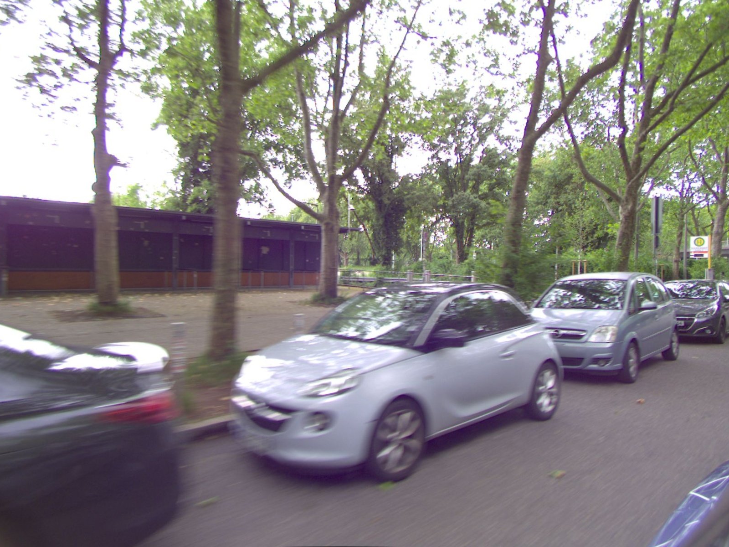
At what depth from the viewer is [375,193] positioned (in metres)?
37.9

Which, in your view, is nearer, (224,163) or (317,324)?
(317,324)

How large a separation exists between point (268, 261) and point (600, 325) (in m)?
19.2

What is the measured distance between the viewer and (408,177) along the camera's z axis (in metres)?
36.1

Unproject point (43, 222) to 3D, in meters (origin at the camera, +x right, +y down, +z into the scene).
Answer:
(-11.65, -1.79, 15.79)

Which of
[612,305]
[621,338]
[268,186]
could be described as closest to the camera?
[621,338]

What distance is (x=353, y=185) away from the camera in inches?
1440

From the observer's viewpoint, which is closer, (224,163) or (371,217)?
(224,163)

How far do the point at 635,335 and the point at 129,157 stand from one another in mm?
11275

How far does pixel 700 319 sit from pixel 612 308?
17.7 feet

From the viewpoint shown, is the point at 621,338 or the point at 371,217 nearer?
the point at 621,338

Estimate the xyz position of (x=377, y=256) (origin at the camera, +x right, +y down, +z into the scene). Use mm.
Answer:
(1013, -1385, 39087)

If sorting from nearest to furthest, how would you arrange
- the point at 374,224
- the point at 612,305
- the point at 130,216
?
the point at 612,305
the point at 130,216
the point at 374,224

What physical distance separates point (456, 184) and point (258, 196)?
16626 millimetres

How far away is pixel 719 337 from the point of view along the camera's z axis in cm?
1080

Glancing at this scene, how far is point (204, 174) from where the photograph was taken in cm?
2968

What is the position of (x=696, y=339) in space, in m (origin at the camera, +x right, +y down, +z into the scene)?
(7.86, 1.51, 11.18)

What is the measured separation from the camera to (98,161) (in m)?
10.8

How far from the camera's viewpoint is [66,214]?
1628 centimetres

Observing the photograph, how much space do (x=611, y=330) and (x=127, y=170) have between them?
36.5 feet

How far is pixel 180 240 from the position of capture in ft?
67.5

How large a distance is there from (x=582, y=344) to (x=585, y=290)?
2200mm

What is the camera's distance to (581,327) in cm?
682
